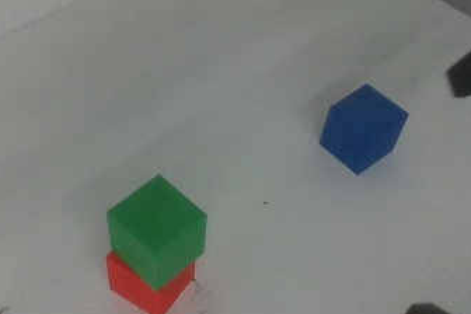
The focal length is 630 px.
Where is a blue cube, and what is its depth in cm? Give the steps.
Location: (363, 124)
Opposite edges: (338, 157), (386, 98)
Size in pixels = √((386 - 338)² + (157 - 98)²) = 76 px
Physical size ≈ 6.6 cm
Distance = focal length × physical size / size in pixels = 630 × 6.6 / 76 = 54.7 cm
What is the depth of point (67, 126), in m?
0.62
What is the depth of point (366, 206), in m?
0.56
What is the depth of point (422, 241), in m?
0.54
